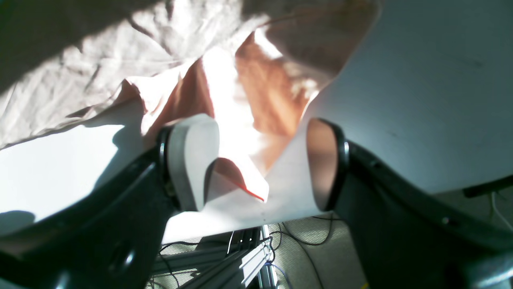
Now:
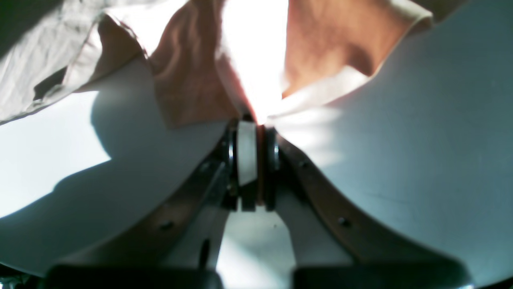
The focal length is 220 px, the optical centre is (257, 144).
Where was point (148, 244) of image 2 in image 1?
on the gripper
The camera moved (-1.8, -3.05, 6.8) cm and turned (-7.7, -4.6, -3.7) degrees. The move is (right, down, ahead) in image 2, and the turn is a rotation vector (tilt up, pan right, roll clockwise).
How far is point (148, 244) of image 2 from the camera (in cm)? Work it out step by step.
Same point in image 1: it moves with the camera, so can't triangulate
Depth ≈ 5.2 cm
